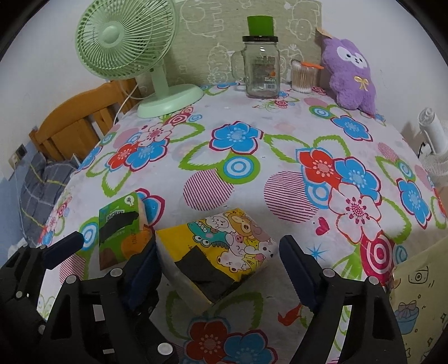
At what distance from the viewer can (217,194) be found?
0.567ft

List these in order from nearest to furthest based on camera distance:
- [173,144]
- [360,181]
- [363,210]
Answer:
[363,210], [360,181], [173,144]

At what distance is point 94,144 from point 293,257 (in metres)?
0.830

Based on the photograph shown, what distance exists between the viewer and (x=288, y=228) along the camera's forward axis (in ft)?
0.460

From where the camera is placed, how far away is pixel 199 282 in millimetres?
78

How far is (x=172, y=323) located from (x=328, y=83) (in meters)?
0.556

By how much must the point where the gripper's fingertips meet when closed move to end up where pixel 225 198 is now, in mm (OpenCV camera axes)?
(2, -30, 39)

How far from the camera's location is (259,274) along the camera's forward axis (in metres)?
0.119

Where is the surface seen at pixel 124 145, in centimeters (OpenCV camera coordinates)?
(-18.2, -8.5, 27.3)

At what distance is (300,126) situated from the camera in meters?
0.235

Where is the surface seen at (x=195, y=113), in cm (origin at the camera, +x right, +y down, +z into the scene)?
(-5.2, -14.8, 30.1)

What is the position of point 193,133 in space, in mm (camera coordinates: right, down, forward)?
(-45, -91, 254)

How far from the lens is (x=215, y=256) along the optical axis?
92 millimetres

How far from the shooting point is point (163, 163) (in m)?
0.218

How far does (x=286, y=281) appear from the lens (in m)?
0.112

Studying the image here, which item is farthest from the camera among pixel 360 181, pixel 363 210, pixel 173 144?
pixel 173 144

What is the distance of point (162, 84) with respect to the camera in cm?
32.6

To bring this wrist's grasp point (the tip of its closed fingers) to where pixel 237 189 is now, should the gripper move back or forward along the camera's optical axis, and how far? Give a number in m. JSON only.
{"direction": "forward", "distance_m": 0.044}

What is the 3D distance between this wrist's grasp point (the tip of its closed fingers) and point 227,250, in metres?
0.032

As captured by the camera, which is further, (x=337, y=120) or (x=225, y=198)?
(x=337, y=120)

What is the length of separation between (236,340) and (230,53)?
1.760 feet

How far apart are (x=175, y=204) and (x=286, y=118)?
22.1cm

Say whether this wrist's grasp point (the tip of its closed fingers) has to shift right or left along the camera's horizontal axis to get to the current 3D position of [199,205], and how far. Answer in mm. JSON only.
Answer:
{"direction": "left", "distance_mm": 24}

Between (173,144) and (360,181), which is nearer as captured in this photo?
(360,181)

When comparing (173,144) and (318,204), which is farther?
(173,144)

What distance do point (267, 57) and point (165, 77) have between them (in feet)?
0.754

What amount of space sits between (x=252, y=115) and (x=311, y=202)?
7.28 inches
